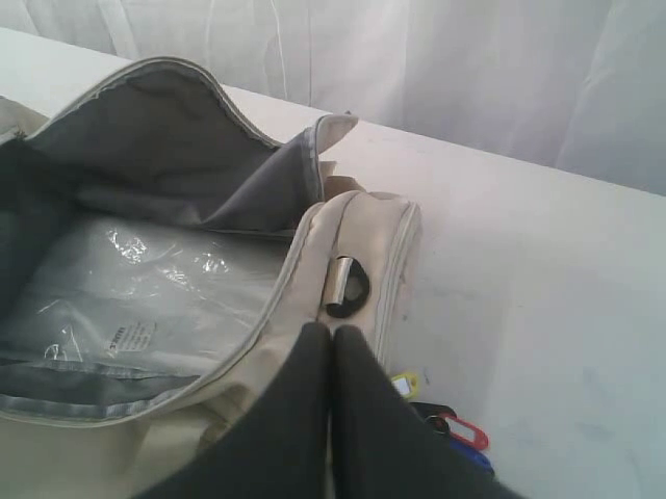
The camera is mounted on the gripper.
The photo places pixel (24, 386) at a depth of 0.335 metres.
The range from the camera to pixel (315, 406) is 0.082 metres.
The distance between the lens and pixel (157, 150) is 0.520 metres.
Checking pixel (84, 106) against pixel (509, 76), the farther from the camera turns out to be pixel (509, 76).
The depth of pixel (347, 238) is 0.401 metres.
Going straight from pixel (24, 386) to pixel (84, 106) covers 0.235 metres.
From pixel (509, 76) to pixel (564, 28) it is 0.090 metres.
